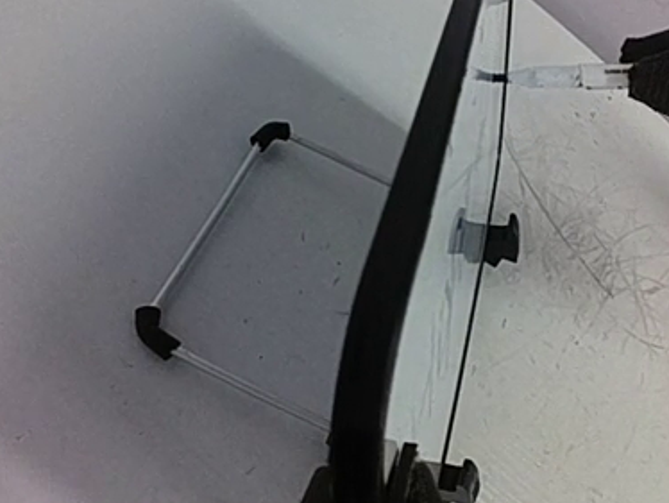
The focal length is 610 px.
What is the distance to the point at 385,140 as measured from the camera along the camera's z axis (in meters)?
0.406

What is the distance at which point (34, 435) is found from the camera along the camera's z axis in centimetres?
22.3

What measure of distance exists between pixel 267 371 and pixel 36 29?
0.254 m

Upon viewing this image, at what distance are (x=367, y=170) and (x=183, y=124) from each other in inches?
4.66

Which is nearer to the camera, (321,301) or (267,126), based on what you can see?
(321,301)

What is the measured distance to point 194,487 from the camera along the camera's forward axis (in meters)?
0.240

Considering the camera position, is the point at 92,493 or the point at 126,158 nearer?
the point at 92,493

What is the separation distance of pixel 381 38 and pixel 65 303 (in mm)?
334

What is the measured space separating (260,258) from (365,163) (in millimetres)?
108

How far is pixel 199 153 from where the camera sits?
0.336m

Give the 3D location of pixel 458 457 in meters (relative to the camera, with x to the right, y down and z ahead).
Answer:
(0.062, 0.106, 0.297)

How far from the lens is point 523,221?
16.34 inches

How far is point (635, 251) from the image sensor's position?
45.3 centimetres

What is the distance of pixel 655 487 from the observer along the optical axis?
33.0cm

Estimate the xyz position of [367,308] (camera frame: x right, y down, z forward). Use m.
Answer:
(0.004, 0.007, 0.074)

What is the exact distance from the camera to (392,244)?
3.09 inches

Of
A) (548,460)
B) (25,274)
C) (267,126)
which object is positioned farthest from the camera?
(267,126)

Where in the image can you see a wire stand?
(204, 276)
